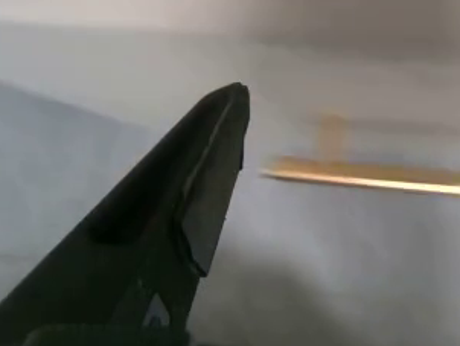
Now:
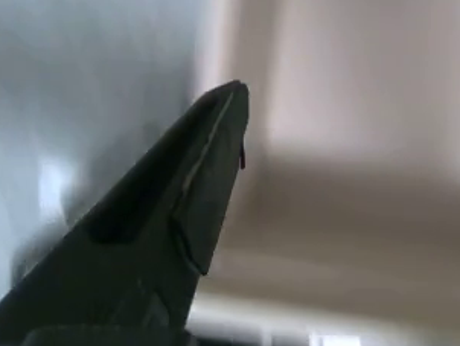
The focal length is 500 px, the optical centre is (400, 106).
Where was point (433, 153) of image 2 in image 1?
out of view
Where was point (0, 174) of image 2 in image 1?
out of view
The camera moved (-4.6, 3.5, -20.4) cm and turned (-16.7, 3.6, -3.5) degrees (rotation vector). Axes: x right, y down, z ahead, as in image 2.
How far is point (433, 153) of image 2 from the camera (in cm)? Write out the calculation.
Match in image 1: out of view, so can't triangulate
Estimated depth ≈ 50.1 cm
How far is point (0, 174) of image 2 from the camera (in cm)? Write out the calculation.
Match in image 1: out of view, so can't triangulate
Estimated depth ≈ 96.2 cm
